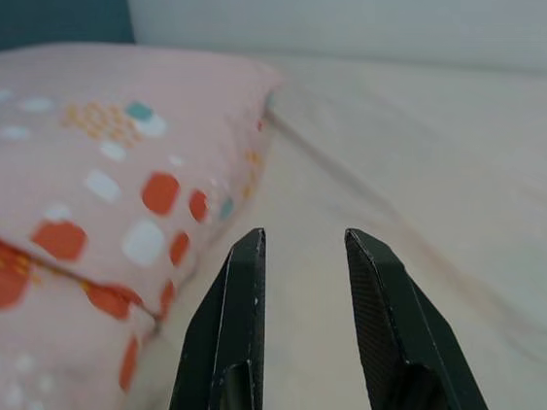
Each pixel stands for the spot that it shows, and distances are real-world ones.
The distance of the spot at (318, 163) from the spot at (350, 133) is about 3.7 inches.
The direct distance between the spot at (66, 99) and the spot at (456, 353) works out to 11.9 inches.
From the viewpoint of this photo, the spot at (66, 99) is 11.3 inches away.
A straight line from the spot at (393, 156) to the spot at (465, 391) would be 17.5 inches long.
